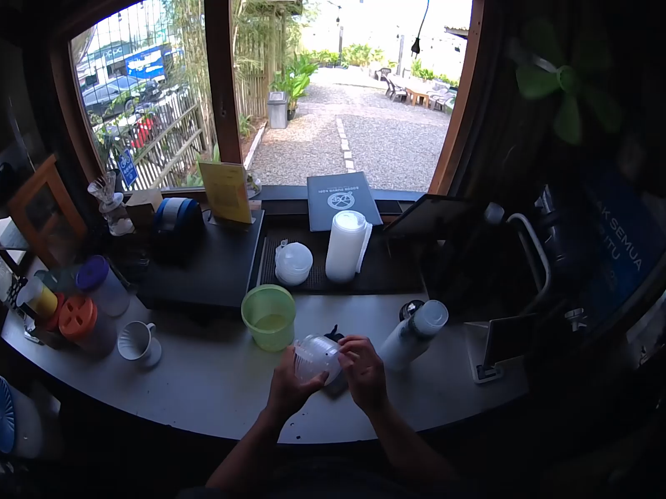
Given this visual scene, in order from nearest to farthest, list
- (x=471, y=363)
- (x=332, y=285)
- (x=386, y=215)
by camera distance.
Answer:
(x=471, y=363)
(x=332, y=285)
(x=386, y=215)

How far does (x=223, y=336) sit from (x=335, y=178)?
726 millimetres

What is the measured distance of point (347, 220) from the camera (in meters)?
0.655

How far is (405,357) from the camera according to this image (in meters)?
0.533

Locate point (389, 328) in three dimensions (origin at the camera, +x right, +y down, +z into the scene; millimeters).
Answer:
(166, 229, 711)

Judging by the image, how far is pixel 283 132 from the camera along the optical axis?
3.992 metres

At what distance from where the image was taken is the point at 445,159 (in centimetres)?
78.7

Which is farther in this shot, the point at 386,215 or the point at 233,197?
the point at 386,215

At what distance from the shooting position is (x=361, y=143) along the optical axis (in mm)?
3992

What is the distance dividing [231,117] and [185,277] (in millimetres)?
511

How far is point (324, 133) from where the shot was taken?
3.999 m

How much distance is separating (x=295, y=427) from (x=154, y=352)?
41.7 cm

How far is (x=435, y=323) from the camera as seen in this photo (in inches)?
17.36

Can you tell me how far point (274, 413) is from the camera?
1.163 ft

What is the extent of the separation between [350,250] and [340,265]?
6.7 centimetres

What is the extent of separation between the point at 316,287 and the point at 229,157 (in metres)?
0.516

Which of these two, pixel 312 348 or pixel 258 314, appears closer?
pixel 312 348

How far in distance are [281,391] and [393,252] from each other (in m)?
0.611

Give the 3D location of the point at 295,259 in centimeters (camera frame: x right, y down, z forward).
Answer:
(-9.9, 2.5, 67.1)

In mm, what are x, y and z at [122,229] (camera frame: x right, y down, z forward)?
(-774, -70, 710)

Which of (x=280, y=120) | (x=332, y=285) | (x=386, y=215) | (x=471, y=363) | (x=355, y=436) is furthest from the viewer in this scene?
(x=280, y=120)

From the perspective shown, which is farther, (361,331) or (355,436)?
(361,331)

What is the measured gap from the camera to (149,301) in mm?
627
